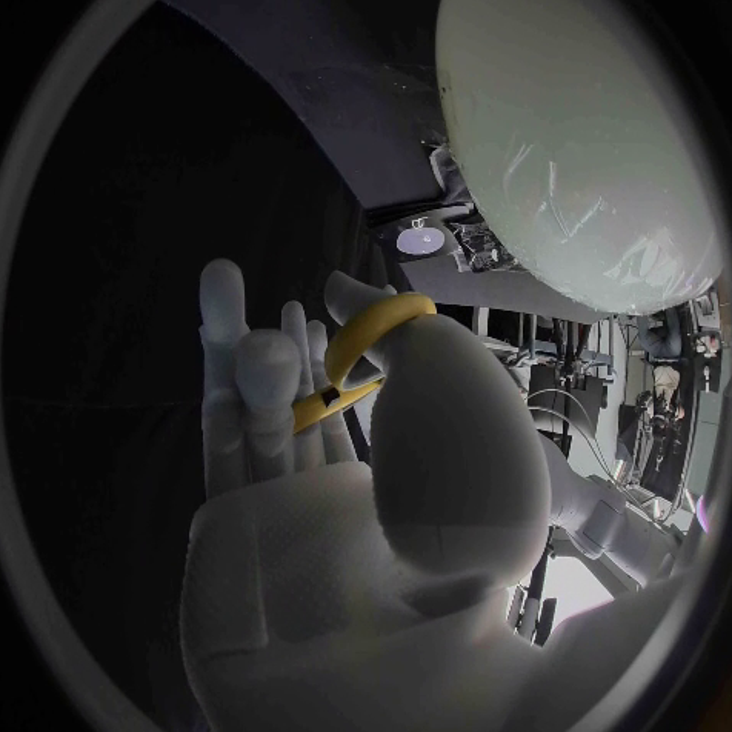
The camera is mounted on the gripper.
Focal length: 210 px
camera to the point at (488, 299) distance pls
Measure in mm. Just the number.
550
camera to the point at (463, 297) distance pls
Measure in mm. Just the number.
591
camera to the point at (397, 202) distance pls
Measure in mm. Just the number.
299
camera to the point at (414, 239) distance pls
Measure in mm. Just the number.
372
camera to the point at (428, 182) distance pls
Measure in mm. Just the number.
245
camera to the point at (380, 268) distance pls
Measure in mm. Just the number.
1133
